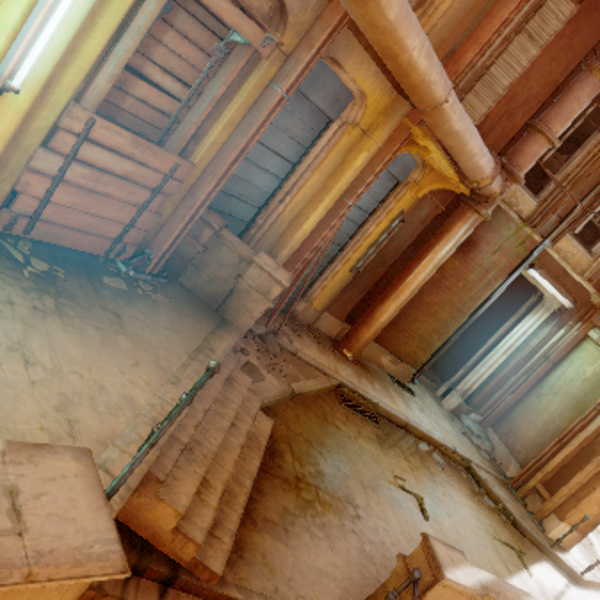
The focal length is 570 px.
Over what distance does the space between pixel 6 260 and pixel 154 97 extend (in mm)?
2201

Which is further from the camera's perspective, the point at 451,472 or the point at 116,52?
the point at 451,472

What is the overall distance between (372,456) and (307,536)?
3203mm

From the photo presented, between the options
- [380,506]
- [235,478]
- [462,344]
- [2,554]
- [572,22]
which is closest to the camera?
[2,554]

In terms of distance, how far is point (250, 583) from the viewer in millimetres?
5224

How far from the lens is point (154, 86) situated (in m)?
6.15

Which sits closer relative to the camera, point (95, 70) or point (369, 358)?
point (95, 70)

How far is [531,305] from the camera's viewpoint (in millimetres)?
14070

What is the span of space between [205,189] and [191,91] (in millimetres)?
1135

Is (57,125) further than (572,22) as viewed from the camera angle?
No

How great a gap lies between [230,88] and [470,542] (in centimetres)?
786

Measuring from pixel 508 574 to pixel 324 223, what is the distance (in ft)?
21.4

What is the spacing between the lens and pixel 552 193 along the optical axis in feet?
40.0

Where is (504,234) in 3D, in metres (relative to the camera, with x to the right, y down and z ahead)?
(4.45, -1.41, 12.14)

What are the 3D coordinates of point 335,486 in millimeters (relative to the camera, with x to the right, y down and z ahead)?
(509, 2564, 7720)

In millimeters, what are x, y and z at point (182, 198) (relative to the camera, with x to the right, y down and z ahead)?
(-1413, -1230, 7060)

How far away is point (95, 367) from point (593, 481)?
1073cm

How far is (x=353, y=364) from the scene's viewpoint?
12.1 meters

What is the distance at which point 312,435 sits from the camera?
8502 mm

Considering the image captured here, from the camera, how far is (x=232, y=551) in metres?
5.41

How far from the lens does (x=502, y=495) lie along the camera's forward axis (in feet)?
38.9

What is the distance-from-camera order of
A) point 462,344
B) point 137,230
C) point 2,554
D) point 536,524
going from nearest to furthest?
1. point 2,554
2. point 137,230
3. point 536,524
4. point 462,344

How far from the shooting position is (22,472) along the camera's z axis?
84.1 inches
